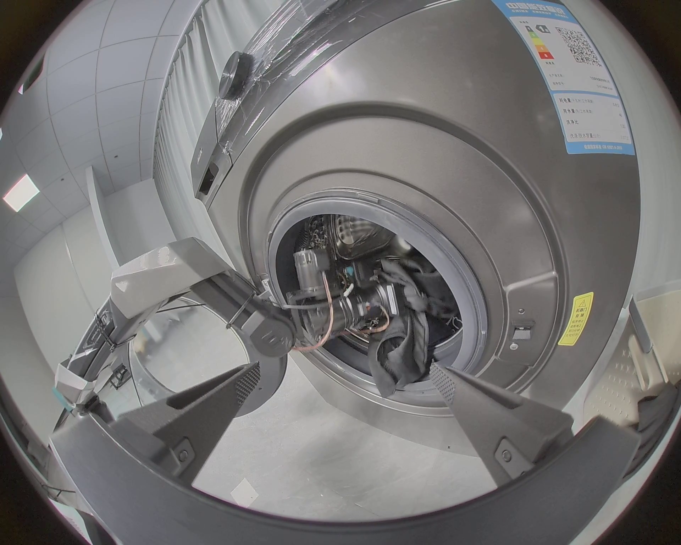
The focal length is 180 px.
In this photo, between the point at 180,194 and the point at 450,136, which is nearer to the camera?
the point at 450,136

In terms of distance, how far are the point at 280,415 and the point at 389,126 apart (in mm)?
869

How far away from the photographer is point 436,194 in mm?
117

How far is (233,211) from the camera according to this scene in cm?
26.9

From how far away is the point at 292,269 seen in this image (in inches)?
12.88

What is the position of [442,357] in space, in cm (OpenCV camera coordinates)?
(15.6, 13.1, 24.5)

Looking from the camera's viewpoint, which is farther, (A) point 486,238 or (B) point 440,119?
(A) point 486,238

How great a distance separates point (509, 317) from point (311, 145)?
0.762ft

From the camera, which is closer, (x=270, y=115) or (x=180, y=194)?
(x=270, y=115)

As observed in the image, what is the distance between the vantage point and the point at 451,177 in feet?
0.340

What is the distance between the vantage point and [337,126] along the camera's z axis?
0.125 meters

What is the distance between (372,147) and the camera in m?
0.122

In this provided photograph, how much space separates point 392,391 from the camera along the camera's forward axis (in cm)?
26.4

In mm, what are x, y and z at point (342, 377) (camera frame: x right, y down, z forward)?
(4, 233, 376)

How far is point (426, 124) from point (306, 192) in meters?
0.129

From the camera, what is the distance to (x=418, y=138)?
0.100m

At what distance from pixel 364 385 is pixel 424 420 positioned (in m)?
0.142
